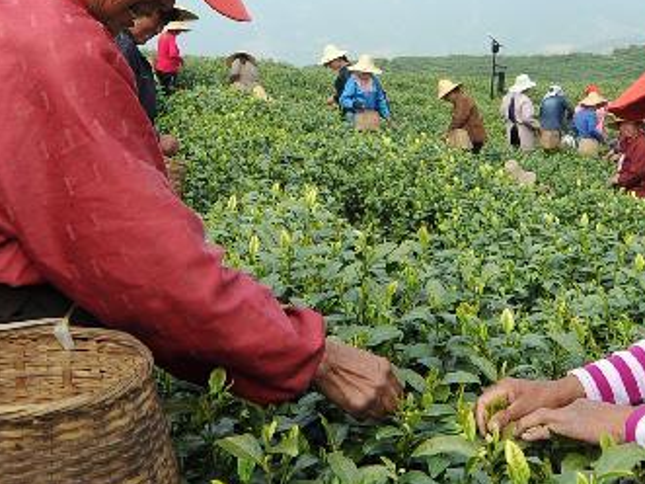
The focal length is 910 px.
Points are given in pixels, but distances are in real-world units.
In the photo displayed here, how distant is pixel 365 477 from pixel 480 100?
103 feet

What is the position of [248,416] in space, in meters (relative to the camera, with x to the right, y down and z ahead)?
(-0.17, 0.42, 2.24)

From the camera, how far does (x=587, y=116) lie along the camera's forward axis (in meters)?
19.4

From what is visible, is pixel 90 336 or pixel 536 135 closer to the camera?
pixel 90 336

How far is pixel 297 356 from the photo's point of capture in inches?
77.0

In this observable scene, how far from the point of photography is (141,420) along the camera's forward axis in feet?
5.39

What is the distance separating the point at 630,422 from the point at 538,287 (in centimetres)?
222

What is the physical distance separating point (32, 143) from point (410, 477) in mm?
983

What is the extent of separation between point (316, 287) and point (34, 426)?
5.26ft

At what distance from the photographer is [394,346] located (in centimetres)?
268

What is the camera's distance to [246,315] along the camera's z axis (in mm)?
1904

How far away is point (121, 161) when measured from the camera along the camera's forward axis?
1830 millimetres

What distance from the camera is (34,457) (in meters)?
1.54

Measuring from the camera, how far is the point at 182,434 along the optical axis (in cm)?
226

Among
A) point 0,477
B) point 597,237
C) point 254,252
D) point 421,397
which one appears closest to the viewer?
point 0,477

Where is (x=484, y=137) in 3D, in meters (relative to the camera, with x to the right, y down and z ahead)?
(3.06, -1.96, 16.75)

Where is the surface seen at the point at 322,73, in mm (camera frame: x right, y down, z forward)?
(85, -5622, 30226)

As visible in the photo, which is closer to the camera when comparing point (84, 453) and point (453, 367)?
point (84, 453)

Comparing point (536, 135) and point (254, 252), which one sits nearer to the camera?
point (254, 252)

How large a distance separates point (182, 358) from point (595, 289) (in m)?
2.24

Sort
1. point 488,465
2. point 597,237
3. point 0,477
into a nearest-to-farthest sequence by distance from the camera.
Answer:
point 0,477, point 488,465, point 597,237

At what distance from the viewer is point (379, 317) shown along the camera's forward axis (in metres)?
2.78

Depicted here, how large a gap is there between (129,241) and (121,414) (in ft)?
1.24
